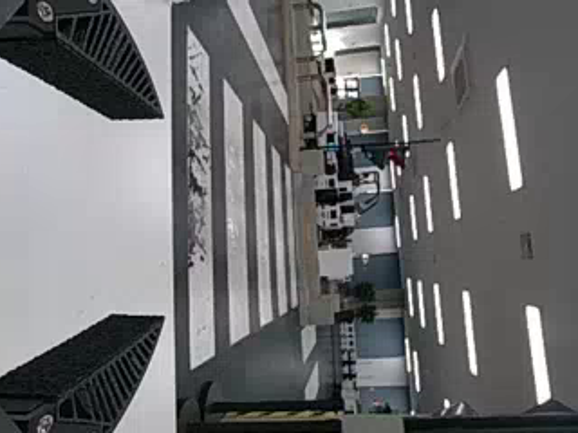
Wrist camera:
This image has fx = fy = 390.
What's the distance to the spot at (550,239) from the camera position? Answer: 331 cm
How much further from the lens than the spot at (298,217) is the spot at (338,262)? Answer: 189 cm
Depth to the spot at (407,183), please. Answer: 1124 cm
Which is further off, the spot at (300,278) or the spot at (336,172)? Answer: the spot at (336,172)
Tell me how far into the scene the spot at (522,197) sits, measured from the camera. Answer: 381 cm
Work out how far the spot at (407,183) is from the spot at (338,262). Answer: 382 cm
